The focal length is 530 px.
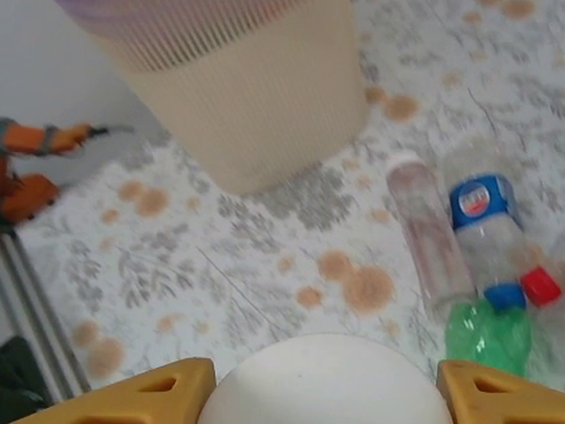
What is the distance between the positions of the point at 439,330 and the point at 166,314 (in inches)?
10.49

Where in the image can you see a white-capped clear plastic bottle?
(320, 411)

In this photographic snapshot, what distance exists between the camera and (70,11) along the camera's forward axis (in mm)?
387

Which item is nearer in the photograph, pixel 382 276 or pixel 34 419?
pixel 34 419

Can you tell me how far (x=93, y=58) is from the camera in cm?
68.1

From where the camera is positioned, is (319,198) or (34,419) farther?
(319,198)

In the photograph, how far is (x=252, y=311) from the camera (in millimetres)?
512

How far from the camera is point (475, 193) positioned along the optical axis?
0.438 meters

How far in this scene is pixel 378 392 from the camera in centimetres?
7.8

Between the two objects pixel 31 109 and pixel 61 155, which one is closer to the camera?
pixel 31 109

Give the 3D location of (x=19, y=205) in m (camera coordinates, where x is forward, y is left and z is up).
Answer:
(0.733, 0.349, 0.010)

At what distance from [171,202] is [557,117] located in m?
0.429

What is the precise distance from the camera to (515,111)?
536 mm

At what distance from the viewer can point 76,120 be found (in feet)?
2.356

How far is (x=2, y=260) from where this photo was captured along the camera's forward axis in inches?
25.86

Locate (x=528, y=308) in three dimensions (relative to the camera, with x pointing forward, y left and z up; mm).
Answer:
(399, -191, -75)

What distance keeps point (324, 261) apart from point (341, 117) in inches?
5.96

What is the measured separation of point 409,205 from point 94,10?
29.7cm
